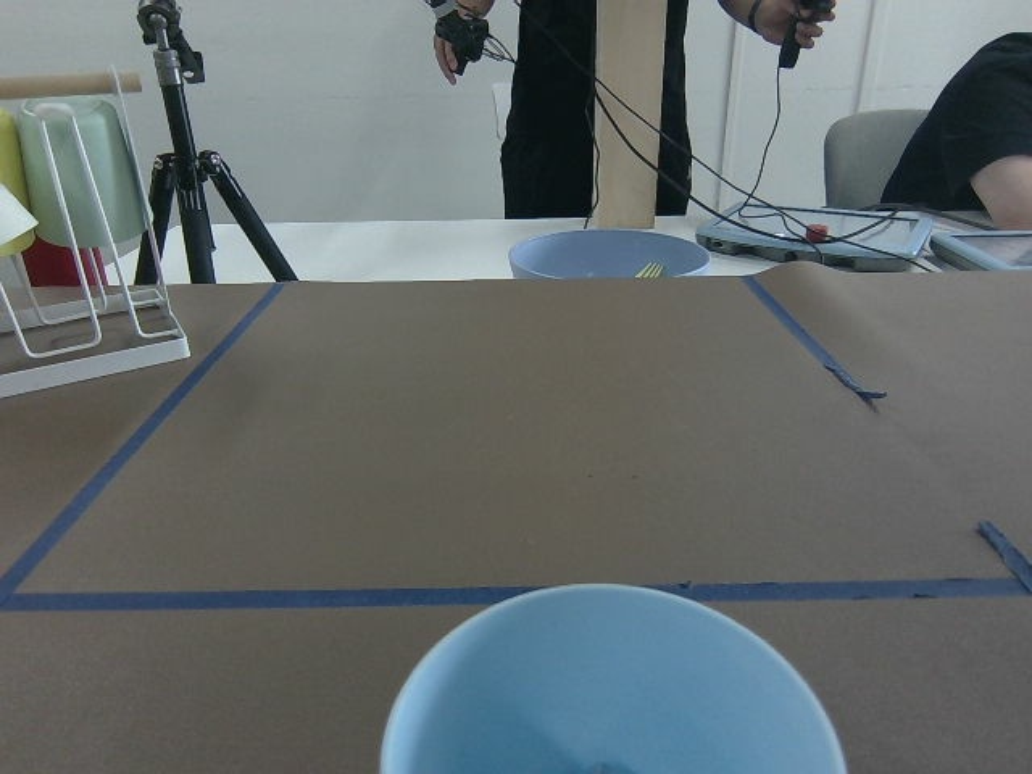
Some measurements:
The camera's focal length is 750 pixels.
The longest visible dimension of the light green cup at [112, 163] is nine centimetres.
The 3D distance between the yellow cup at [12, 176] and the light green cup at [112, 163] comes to six centimetres.
